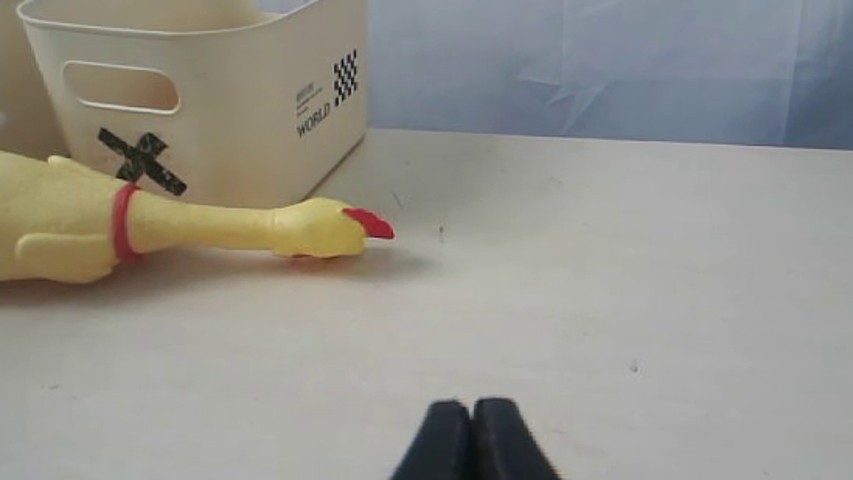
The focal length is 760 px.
Question: What is the remaining forward travel for the fingers to reach the chicken?
a) 13.9cm
b) 21.4cm
c) 50.6cm
d) 32.9cm
Answer: d

Question: Which way to the chicken from the tool tip, left or right?
a) left
b) right
Answer: a

